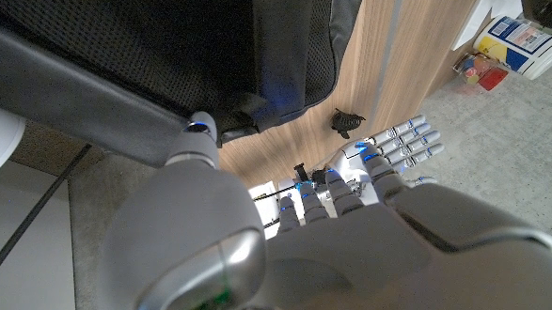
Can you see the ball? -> no
How much distance lies between the spot at (350, 178) and the spot at (411, 37), point to point? [m] -> roughly 0.318 meters
